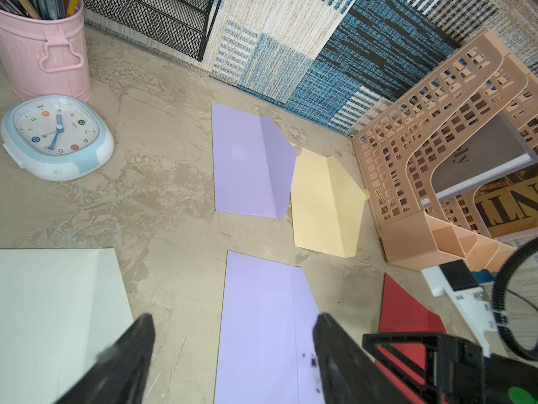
finger-to-purple envelope @ (253, 153) gap (inches) = 14
